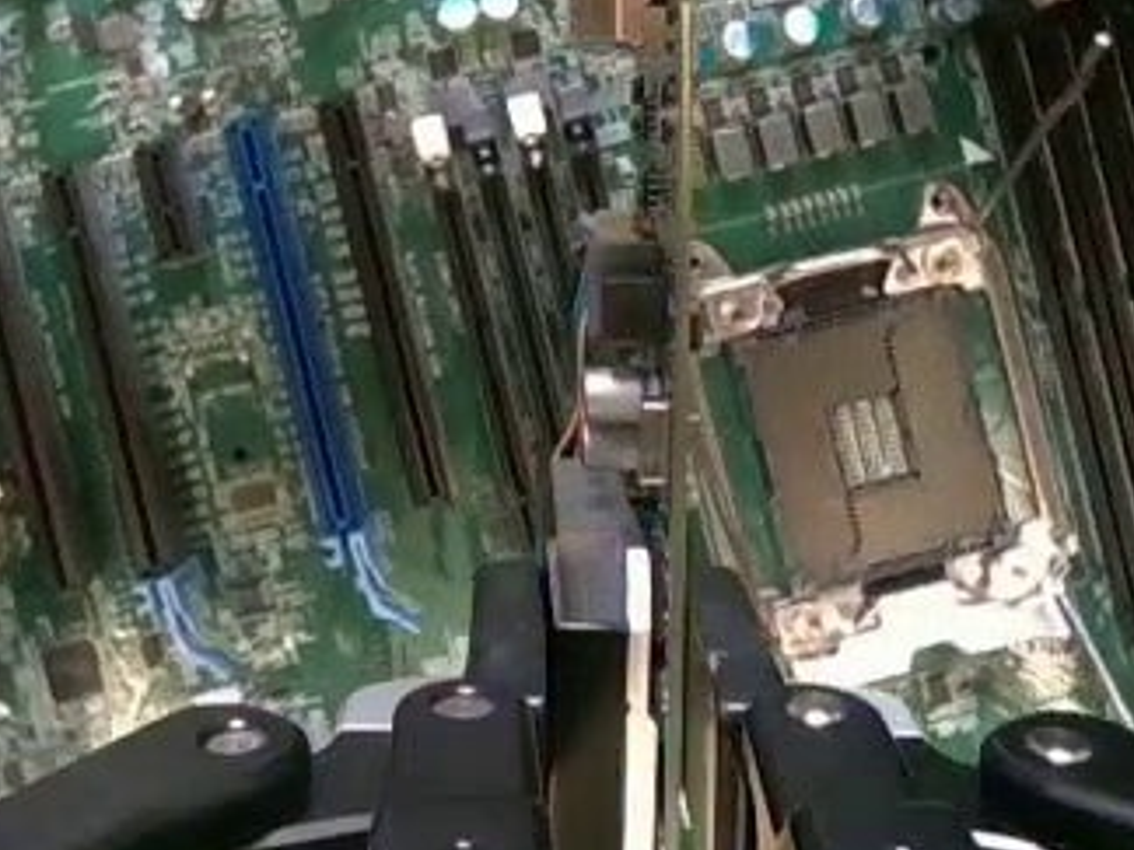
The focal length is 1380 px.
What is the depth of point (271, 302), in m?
0.30
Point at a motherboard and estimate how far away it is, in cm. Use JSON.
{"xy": [173, 323], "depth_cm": 30.2}
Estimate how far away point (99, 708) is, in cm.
30.0
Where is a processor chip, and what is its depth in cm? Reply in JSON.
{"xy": [866, 407], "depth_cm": 30.2}
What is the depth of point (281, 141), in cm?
30.2
